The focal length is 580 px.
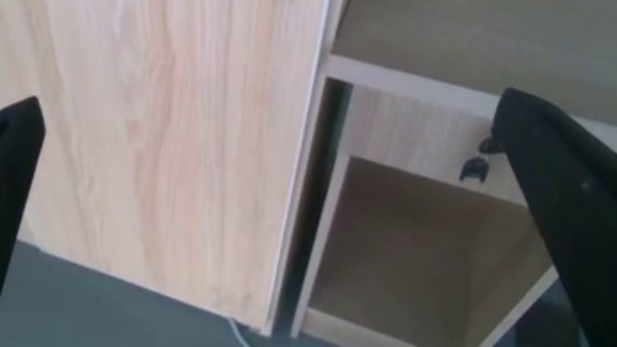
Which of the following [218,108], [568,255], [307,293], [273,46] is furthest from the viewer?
[307,293]

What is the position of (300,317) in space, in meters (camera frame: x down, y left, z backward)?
(0.255, 0.020, -1.047)

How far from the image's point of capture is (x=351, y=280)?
1.072 metres

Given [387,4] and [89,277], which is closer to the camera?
[387,4]

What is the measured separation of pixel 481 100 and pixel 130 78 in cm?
37.5

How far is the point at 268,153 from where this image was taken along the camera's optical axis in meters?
0.688

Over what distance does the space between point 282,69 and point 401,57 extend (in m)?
0.114

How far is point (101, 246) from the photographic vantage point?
0.997 m

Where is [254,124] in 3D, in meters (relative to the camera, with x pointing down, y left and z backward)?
(-0.054, 0.063, -0.657)

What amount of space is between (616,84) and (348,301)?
1.963ft

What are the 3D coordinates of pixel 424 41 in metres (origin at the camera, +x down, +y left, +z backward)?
(-0.128, -0.110, -0.587)

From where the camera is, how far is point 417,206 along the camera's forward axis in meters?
1.184

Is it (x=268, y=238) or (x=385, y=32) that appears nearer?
(x=385, y=32)

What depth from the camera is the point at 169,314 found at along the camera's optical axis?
1114mm

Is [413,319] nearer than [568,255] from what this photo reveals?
No

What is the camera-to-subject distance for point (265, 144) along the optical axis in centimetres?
67.6

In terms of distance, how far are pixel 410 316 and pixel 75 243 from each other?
1.986ft

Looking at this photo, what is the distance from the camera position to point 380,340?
3.448 feet

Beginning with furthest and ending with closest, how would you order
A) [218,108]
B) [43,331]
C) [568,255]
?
[43,331] → [218,108] → [568,255]

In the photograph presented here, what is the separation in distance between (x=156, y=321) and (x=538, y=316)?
2.412ft

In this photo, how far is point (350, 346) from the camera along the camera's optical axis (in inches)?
43.35

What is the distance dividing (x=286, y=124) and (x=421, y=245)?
1.881 ft

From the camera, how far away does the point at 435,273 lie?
3.632 ft
